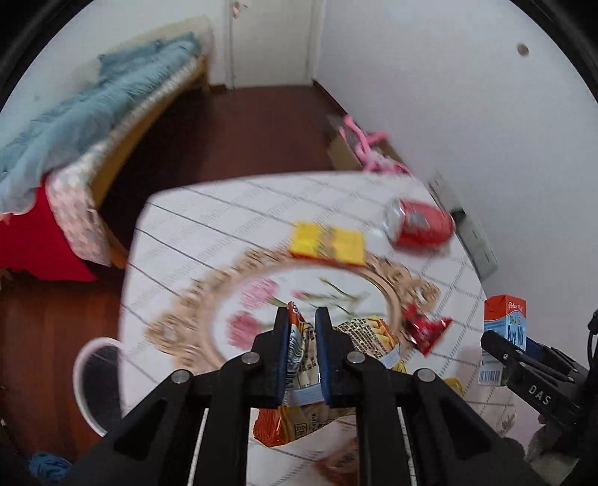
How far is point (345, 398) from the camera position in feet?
0.20

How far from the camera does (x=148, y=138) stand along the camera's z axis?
1.27 metres

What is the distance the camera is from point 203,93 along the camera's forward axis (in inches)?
70.21

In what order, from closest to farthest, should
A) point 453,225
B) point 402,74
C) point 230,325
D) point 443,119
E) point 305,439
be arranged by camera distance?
point 305,439 → point 230,325 → point 453,225 → point 443,119 → point 402,74

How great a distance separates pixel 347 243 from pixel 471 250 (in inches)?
23.08

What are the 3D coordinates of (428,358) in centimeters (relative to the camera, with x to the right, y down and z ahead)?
(16.5, 13.6, 24.3)

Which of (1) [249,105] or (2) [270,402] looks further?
(1) [249,105]

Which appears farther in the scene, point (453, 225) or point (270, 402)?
point (453, 225)

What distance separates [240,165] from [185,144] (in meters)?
0.49

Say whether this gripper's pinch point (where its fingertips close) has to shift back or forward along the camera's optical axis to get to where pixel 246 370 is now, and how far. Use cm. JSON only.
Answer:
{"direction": "back", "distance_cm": 6.1}

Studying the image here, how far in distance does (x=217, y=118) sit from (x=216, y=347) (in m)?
1.72

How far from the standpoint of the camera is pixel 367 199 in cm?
38.7

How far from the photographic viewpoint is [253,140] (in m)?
1.24

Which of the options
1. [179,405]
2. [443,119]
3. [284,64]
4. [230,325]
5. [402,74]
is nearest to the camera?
[179,405]

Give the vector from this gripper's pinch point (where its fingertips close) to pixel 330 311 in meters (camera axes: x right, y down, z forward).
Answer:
(0.036, 0.036, 0.143)

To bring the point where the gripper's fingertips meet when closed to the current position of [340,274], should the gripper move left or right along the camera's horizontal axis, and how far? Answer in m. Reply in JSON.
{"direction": "right", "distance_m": 0.052}

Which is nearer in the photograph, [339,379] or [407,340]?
[339,379]

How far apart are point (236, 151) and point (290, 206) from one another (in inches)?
39.47

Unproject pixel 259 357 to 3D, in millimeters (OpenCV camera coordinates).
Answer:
(-15, 37, 76)

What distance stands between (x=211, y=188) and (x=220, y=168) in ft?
2.66

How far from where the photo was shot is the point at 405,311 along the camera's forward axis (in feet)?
0.90

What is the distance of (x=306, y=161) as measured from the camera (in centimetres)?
115.0

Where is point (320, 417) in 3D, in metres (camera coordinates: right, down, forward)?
(0.009, 0.076, 0.087)

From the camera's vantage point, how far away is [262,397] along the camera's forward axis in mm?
63

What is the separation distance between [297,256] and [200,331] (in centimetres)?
15.8

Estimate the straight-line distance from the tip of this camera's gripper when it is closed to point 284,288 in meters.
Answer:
0.16

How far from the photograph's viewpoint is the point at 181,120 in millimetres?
1413
